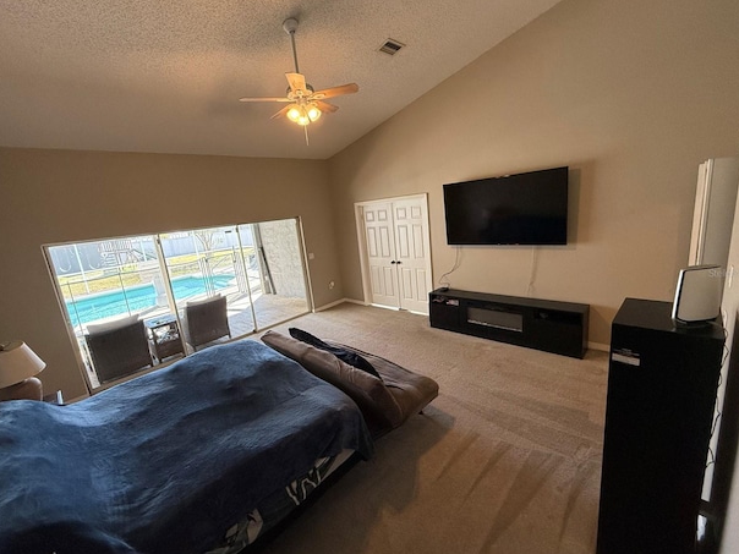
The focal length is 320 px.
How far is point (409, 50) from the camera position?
11.2 feet

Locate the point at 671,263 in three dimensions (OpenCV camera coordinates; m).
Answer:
(2.99, -0.14, 3.19)

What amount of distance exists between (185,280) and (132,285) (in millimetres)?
1647

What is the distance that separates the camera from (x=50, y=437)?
172cm

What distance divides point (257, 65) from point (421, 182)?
8.90 feet

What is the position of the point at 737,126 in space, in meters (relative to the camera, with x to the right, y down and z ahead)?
(3.13, -1.28, 2.73)

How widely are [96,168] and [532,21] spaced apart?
527 cm

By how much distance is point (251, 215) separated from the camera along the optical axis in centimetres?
510

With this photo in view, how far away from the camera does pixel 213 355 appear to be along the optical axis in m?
2.79

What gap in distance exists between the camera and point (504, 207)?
4.02m

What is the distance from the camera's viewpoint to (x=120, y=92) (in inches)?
113

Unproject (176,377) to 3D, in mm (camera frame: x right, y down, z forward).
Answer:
(-1553, 806, 2521)

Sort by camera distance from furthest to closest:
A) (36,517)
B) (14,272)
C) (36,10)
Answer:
1. (14,272)
2. (36,10)
3. (36,517)

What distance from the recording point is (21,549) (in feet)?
3.47

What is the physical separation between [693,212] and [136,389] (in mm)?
5081

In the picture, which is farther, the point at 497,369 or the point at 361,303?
the point at 361,303

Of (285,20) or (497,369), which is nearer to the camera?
(285,20)

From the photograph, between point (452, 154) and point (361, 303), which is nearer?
point (452, 154)

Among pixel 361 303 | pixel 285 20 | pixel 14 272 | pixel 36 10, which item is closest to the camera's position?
pixel 36 10

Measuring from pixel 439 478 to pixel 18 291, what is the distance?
4526mm

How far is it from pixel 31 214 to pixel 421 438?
179 inches

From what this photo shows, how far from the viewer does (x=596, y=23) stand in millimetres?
3142

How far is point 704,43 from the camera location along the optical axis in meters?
2.73
